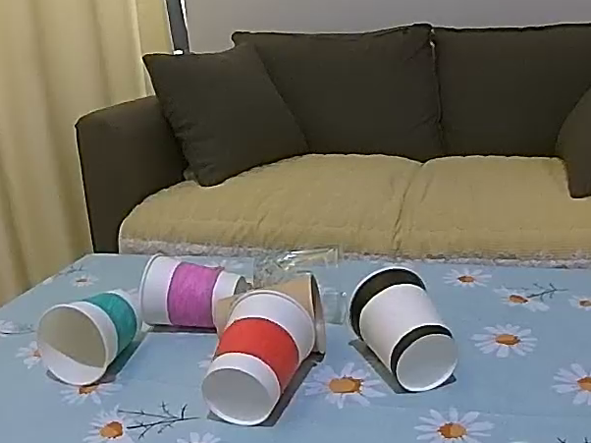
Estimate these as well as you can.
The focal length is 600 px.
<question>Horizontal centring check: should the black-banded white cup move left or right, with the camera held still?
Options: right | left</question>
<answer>left</answer>
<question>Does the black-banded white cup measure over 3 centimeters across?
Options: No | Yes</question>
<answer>Yes</answer>
